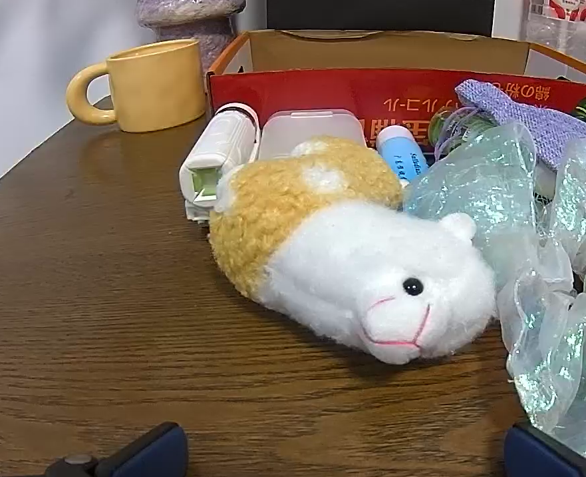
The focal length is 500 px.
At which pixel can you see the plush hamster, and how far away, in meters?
[354, 260], 0.163 meters

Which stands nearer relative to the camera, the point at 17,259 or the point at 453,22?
the point at 17,259

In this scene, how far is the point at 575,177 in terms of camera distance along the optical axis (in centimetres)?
17.5

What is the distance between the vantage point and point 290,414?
0.162m

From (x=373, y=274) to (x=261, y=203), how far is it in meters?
0.051

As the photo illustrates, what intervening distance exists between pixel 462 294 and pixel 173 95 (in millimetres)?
372

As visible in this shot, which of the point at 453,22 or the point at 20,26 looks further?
the point at 20,26

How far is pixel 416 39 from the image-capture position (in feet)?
1.657

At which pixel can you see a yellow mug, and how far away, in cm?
[148, 86], 43.7 cm

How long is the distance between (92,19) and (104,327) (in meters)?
0.584

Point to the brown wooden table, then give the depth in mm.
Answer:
(22, 326), 215 mm

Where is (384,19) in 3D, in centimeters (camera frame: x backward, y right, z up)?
(-50.7, 9.3, 24.4)

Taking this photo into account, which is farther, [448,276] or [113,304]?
[113,304]

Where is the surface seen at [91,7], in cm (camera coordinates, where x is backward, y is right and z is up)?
(-61.5, -29.0, 33.3)

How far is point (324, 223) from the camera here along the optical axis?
0.174 metres

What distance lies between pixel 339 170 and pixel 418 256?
57 millimetres

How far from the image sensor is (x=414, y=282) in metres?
0.155

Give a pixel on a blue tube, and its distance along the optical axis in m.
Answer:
(401, 153), 0.301 m

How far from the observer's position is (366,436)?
0.497 ft

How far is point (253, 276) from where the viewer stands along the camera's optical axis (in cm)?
18.5

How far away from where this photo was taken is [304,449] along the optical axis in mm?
149

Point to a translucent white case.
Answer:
[308, 130]
